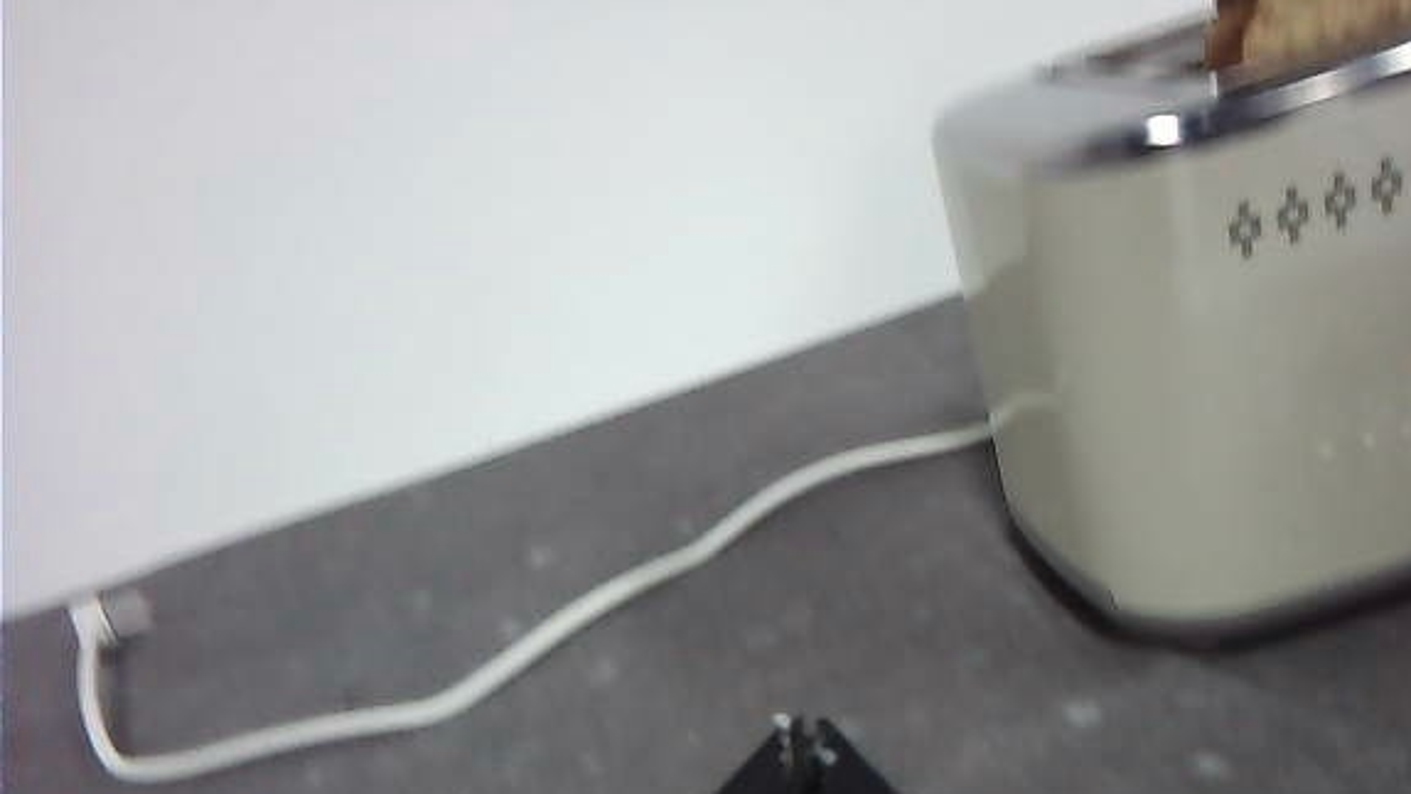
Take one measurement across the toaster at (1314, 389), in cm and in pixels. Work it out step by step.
Actual size ≈ 16.6 cm
Endpoints: (1254, 69), (1353, 595)
Size in the image = sqrt((1353 - 1254)^2 + (595 - 69)^2) = 535 px
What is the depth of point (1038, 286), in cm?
33.4
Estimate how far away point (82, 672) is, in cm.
59.8
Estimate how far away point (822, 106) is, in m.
0.752
